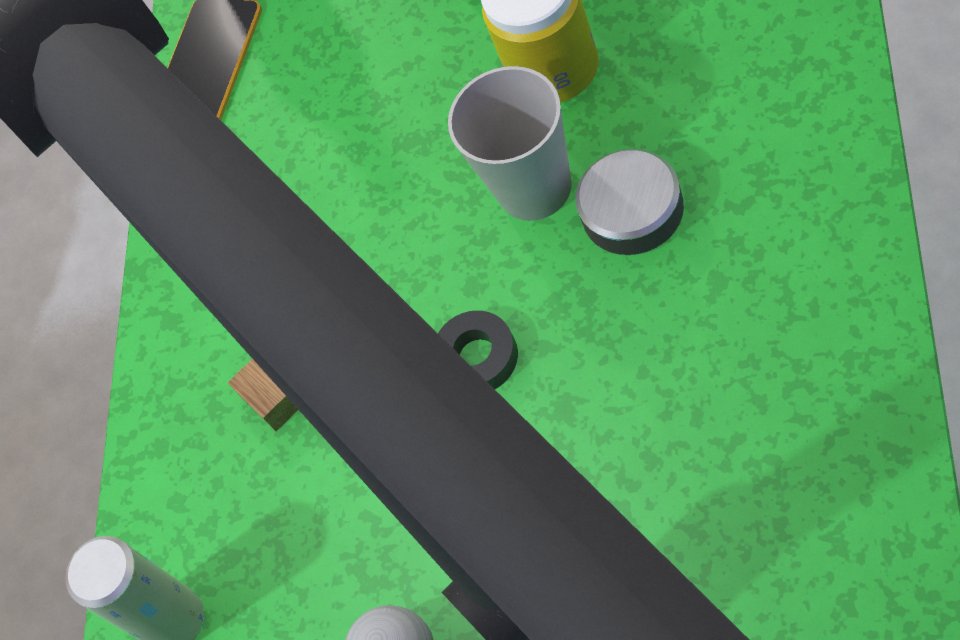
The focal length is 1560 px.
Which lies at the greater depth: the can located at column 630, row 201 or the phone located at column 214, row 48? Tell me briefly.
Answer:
That would be the phone.
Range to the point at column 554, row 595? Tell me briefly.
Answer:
46 cm from the camera.
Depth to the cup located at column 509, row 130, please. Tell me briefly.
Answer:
About 130 cm.
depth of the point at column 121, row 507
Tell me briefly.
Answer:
Somewhere near 128 cm.
